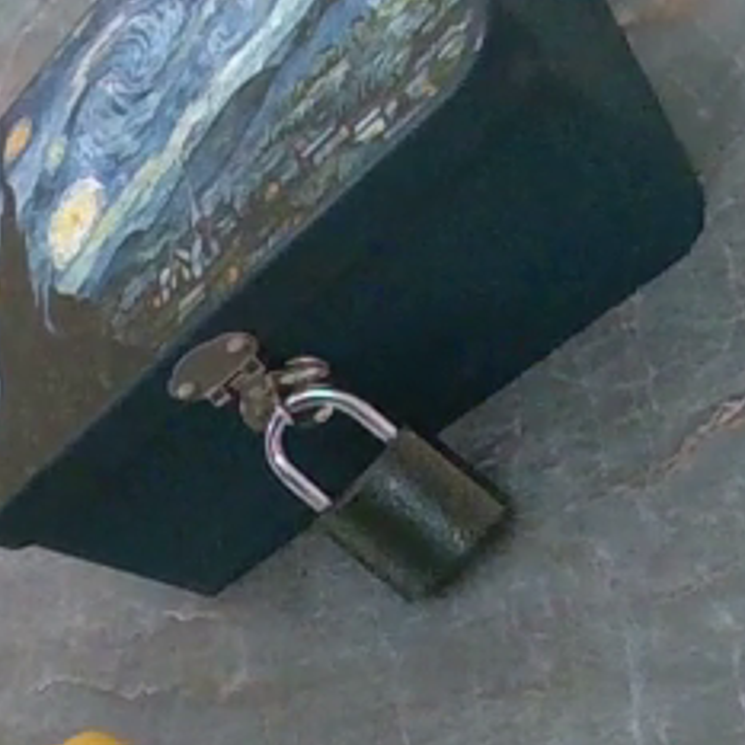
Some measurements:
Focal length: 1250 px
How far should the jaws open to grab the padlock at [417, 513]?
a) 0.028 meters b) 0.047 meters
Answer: a) 0.028 meters
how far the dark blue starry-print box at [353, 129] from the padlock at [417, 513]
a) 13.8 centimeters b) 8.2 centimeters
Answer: b) 8.2 centimeters
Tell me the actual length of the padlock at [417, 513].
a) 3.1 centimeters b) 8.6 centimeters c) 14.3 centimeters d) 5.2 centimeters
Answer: d) 5.2 centimeters
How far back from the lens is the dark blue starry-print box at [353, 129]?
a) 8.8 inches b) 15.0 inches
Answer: a) 8.8 inches
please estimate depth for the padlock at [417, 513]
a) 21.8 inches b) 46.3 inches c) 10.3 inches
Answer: c) 10.3 inches
